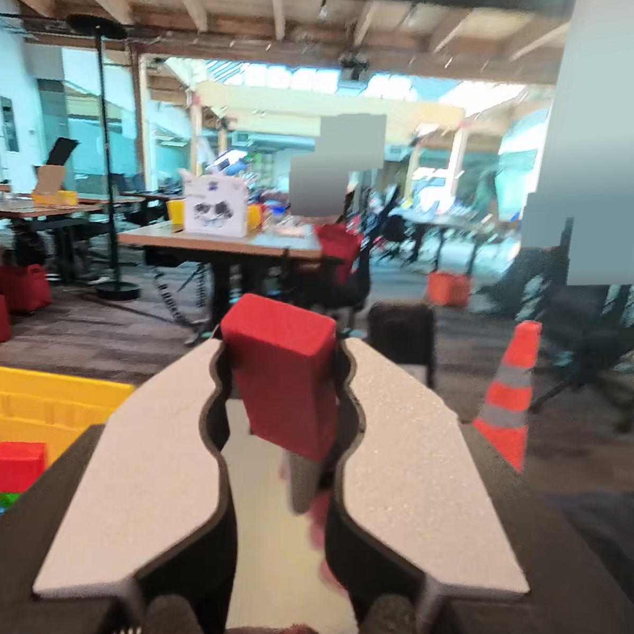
Operator: Can you measure point x=590, y=297 to the red rectangular block at x=281, y=382 (millimetres)? Roughly is fine.
Robot: 2451 mm
Operator: I want to know how far the orange cone at x=509, y=398 is from the camera. I need it in millimetres. Roughly is fine.
Robot: 1171 mm
Operator: What's the extra depth of point x=628, y=461 beyond point x=323, y=597 (millimetres)? Roughly is fine.
Robot: 1627 mm
Operator: What distance separates the red rectangular block at x=281, y=382 from the camera (millimetres)? Roughly is fine.
Robot: 126 mm
